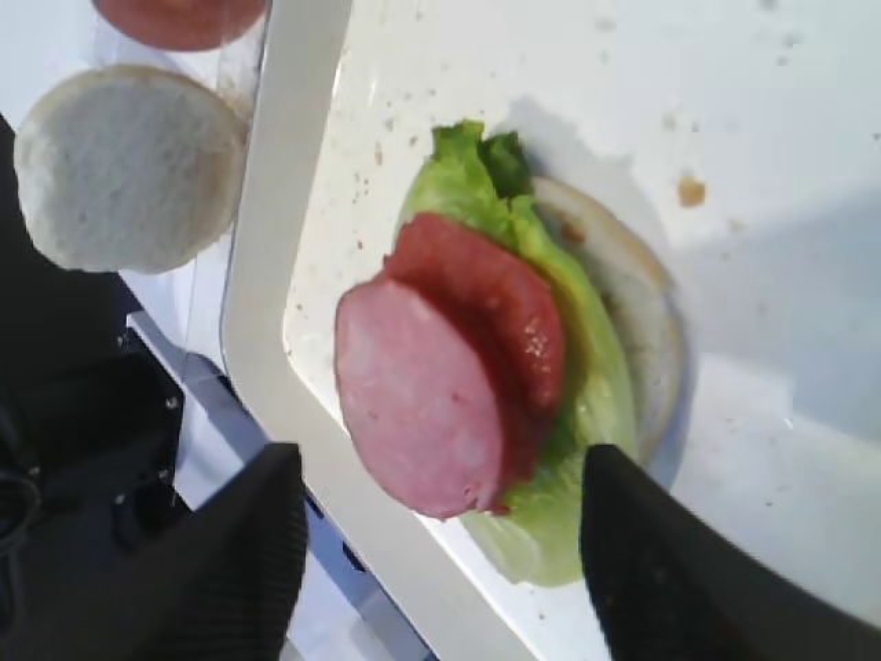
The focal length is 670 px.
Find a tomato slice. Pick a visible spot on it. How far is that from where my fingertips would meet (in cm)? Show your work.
Where the fingertips would meet: pixel (443, 495), depth ≈ 11.9 cm
Tomato slice: pixel (160, 24), depth ≈ 23.0 cm
Ahead = object depth - fingertip depth = 23.0 - 11.9 = 11.1 cm
Right of the fingertips ≈ -9.6 cm
Down from the fingertips ≈ -13.0 cm
Straight-line distance = √(ahead² + right² + down²) = √(11.1² + (-9.6)² + (-13.0)²) = 19.6 cm
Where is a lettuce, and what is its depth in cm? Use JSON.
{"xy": [475, 179], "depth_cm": 16.2}
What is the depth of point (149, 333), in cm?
47.9
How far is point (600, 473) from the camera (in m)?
0.11
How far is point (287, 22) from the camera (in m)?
0.21
